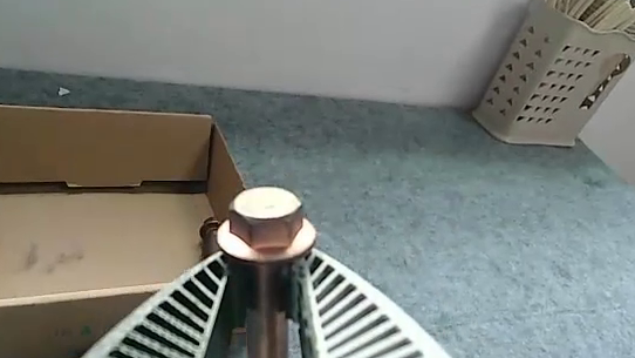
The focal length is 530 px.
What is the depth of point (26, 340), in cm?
24.7
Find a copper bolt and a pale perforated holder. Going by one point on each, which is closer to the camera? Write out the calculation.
Copper bolt: pixel (268, 346), depth ≈ 11.9 cm
Pale perforated holder: pixel (559, 60), depth ≈ 58.4 cm
Depths: 11.9 < 58.4
Answer: copper bolt
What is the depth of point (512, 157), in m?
0.622
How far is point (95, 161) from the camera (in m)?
0.359
